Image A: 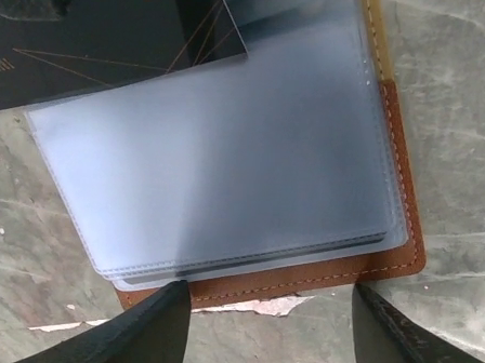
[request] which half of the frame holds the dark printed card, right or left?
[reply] left
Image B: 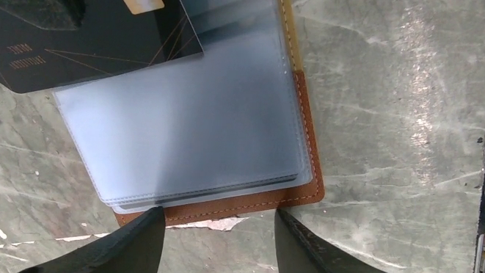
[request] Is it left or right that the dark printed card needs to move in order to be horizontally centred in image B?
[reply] right
